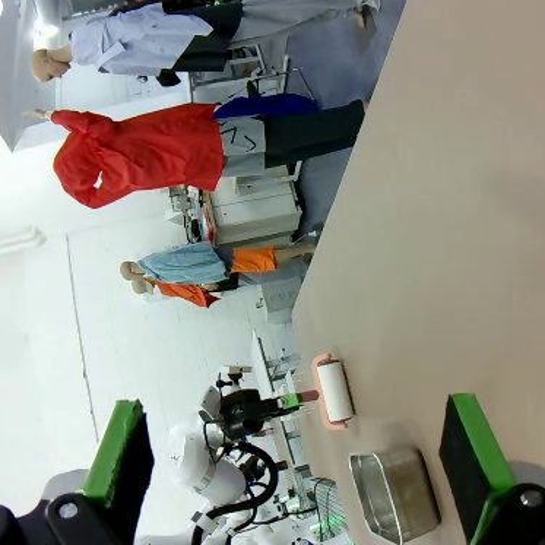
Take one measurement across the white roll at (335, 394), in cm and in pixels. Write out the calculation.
Real size ≈ 10.0 cm
Endpoints: (328, 364), (342, 419)
Size in pixels = sqrt((342 - 328)^2 + (419 - 364)^2) = 57 px
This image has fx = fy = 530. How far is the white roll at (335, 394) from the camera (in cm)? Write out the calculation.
Distance from the camera = focal length * real size / size in pixels = 530 * 10.0 / 57 = 93.0 cm
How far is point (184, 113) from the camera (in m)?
2.359
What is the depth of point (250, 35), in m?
2.107
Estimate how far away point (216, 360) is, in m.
4.864
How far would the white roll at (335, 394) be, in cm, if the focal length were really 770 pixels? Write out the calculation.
Distance from the camera = focal length * real size / size in pixels = 770 * 10.0 / 57 = 135.1 cm
